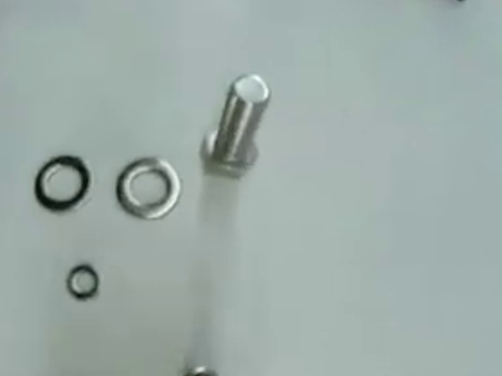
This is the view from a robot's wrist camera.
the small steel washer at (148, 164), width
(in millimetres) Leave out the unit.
36
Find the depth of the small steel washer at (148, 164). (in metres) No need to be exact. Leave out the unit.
0.22
